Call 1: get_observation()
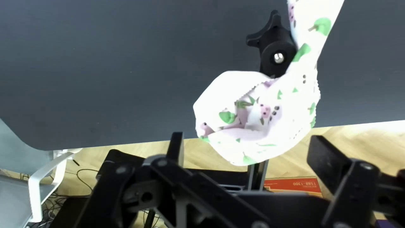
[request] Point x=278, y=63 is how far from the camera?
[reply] Approx. 170 millimeters.
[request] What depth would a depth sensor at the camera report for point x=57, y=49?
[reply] Approx. 448 millimeters.
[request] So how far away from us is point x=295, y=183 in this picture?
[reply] Approx. 1609 millimeters.
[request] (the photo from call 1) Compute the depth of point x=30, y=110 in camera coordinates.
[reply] Approx. 561 millimeters.
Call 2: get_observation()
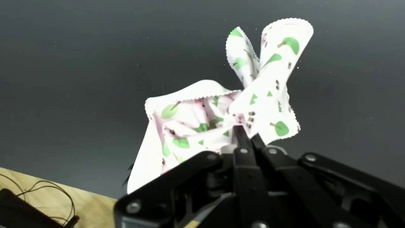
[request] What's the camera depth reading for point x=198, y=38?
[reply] Approx. 380 millimeters.
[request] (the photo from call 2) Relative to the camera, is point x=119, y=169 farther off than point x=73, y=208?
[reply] No.
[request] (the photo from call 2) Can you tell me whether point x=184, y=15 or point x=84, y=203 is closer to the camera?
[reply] Point x=184, y=15.
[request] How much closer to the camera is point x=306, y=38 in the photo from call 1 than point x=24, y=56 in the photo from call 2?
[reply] 295 millimeters.
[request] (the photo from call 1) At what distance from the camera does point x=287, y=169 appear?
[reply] Approx. 1636 millimeters.
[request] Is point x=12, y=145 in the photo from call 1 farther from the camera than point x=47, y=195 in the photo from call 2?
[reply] No.
